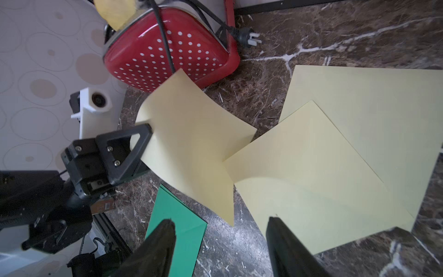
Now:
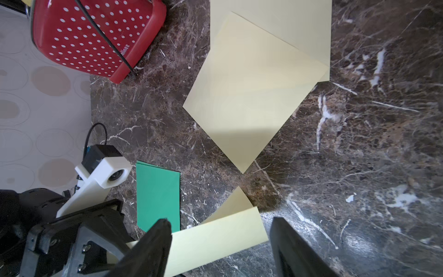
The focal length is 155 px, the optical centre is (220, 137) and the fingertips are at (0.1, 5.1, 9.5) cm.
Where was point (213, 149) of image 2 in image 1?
[252, 222]
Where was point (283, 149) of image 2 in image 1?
[335, 268]
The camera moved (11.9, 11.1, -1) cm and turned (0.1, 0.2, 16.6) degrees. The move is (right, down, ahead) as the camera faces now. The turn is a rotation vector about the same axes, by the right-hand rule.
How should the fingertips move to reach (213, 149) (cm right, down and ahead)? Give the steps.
In image 1: (252, 222)
Lens distortion: small
With the camera's turn undone = (252, 222) rotated by (-0.1, -0.2, -16.6) degrees = (274, 210)
Shift in x = 274 - 213 = 61 px
Pixels from centre = 274 - 220 = 54 px
Depth = (focal length * move right - pixels from centre * move ahead) / shift = (155 * 11.9 - 54 * (-1)) / 61 = (1844.5 - (-54)) / 61 = 1898.5 / 61 = 31.1 cm
Right of the camera: about -1.3 cm
Down from the camera: about 2.2 cm
Offset = (right, down, depth) - fingertips = (-1.3, 2.2, 31.1) - (0.1, 5.1, 9.5) = (-1.4, -2.9, 21.6) cm
Between the fingers? no
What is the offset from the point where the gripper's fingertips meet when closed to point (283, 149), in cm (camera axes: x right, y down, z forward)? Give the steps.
In image 1: (335, 268)
Lens distortion: small
With the camera's turn undone = (335, 268) rotated by (-0.1, -0.2, -16.6) degrees = (367, 230)
Shift in x = 367 - 283 = 84 px
Pixels from centre = 367 - 220 = 147 px
Depth = (focal length * move right - pixels from centre * move ahead) / shift = (155 * 11.9 - 147 * (-1)) / 84 = (1844.5 - (-147)) / 84 = 1991.5 / 84 = 23.7 cm
Right of the camera = (x - centre x) * depth / focal length = (283 - 220) * 23.7 / 155 = 9.6 cm
Down from the camera = (y - centre y) * depth / focal length = (149 - 137) * 23.7 / 155 = 1.8 cm
Offset = (right, down, depth) - fingertips = (9.6, 1.8, 23.7) - (0.1, 5.1, 9.5) = (9.5, -3.3, 14.2) cm
Between the fingers? no
